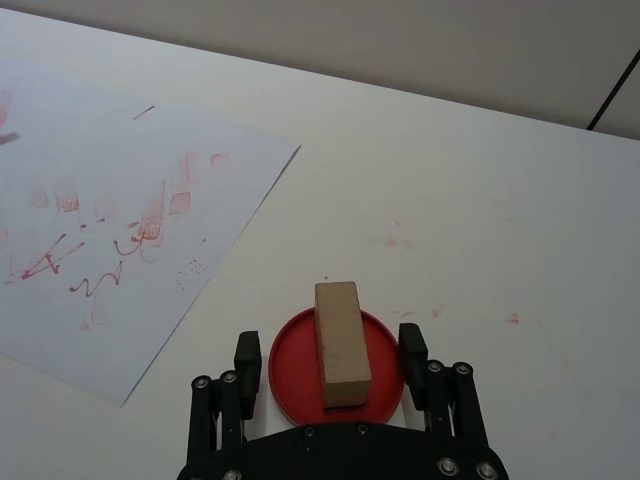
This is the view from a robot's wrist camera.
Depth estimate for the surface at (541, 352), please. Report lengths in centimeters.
Approximately 21.0cm.

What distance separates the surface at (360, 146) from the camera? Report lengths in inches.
Approximately 12.3in.

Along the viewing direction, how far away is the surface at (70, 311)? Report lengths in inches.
Approximately 8.3in.

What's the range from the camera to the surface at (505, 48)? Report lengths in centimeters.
Approximately 31.4cm.

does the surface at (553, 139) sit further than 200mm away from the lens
Yes.

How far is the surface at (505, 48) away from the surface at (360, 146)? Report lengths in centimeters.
Approximately 14.2cm.

